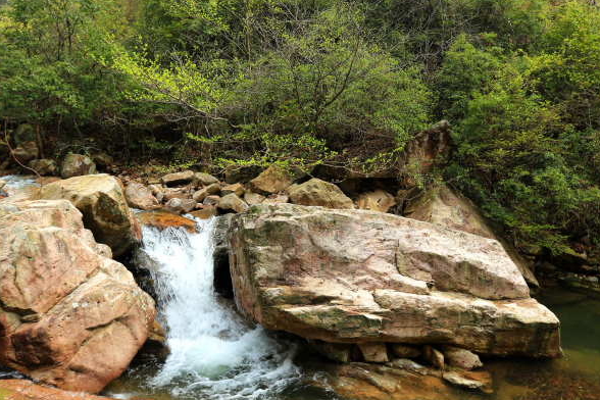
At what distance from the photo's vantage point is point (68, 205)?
726cm

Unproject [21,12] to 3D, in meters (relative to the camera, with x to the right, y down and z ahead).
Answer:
(-7.50, -5.14, 12.10)

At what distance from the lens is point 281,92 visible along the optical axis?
10247 millimetres

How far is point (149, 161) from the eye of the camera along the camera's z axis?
13455mm

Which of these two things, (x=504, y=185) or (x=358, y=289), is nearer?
(x=358, y=289)

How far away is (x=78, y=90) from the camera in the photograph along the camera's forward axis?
482 inches

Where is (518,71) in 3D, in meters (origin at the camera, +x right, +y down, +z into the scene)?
(5.21, -3.05, 9.68)

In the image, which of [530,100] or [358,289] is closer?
[358,289]

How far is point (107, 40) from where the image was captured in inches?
478

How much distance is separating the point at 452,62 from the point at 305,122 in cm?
404

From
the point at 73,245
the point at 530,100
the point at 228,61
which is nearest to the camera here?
the point at 73,245

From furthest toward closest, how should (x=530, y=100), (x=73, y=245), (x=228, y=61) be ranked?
(x=228, y=61) → (x=530, y=100) → (x=73, y=245)

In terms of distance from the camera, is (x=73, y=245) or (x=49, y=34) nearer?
(x=73, y=245)

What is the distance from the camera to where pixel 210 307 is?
26.4 ft

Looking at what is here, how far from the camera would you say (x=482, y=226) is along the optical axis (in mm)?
9506

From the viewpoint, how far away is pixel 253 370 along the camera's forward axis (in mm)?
6848

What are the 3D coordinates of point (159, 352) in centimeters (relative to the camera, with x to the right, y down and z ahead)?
(-212, 232, 705)

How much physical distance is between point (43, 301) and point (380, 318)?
4540 mm

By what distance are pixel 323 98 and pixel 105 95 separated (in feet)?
20.7

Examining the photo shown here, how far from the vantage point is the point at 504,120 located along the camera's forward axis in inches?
362

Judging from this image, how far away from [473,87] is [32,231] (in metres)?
9.29

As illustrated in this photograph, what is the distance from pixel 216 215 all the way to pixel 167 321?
280 centimetres

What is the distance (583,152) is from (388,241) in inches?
245
